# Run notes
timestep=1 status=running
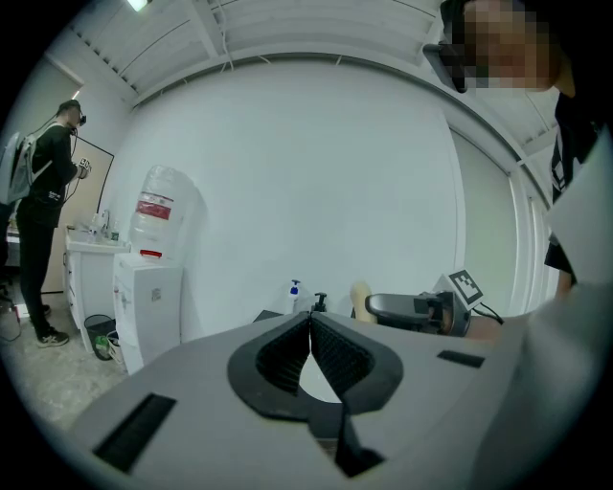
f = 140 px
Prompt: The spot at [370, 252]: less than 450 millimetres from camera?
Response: no

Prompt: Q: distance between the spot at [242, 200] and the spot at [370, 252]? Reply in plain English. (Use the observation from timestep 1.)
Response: Approximately 641 millimetres.

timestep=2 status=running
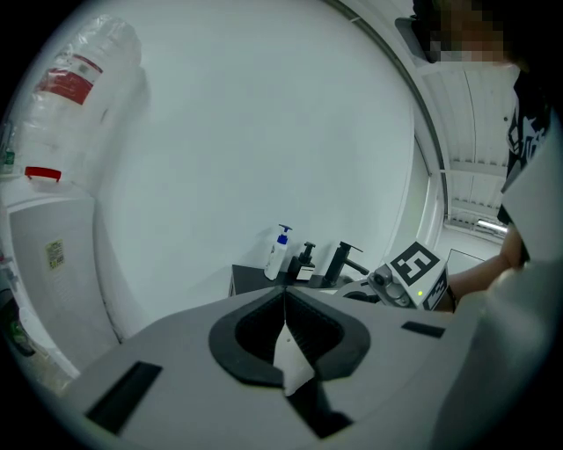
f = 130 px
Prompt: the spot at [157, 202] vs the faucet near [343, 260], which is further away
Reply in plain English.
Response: Looks like the faucet near [343, 260].

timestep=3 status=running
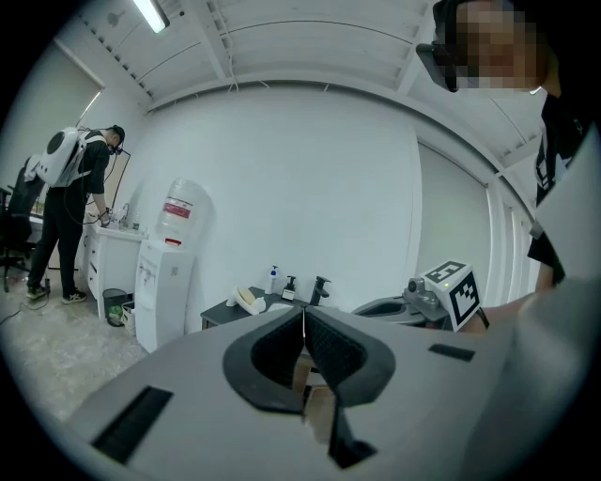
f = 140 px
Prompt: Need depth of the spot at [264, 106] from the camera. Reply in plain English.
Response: 1065 millimetres, roughly.

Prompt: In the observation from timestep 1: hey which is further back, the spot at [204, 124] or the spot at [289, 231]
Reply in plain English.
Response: That would be the spot at [204, 124].

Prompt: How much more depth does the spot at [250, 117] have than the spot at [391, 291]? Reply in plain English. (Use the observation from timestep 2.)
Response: Looks like 188 millimetres.

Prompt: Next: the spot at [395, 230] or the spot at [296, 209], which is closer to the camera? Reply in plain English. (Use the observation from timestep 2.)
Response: Closer: the spot at [296, 209]

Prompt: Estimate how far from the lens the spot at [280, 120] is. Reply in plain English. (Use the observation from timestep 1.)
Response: I'd estimate 695 millimetres.

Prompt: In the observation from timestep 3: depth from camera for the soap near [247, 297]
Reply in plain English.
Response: The depth is 516 millimetres.

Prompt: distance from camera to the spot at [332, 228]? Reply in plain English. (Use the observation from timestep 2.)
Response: 519 millimetres, roughly.

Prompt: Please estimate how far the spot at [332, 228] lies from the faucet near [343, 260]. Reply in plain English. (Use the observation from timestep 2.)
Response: Approximately 138 millimetres.

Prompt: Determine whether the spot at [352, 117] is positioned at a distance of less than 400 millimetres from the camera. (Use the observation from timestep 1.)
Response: no

